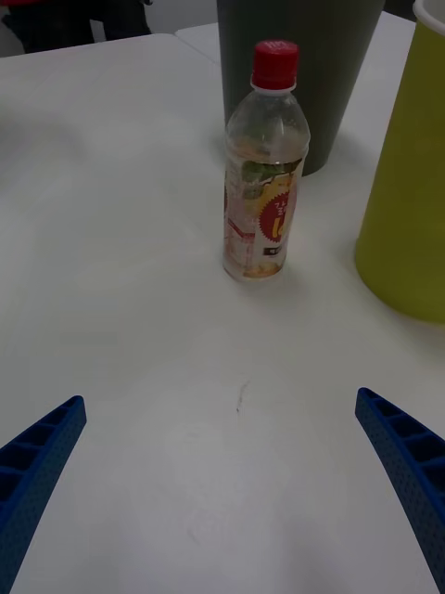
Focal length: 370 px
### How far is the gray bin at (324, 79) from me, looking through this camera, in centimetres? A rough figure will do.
40 cm

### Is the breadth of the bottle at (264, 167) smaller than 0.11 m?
yes

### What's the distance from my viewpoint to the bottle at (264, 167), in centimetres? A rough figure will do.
28 cm

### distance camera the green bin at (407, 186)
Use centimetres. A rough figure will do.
29 cm

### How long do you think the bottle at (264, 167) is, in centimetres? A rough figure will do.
20 cm

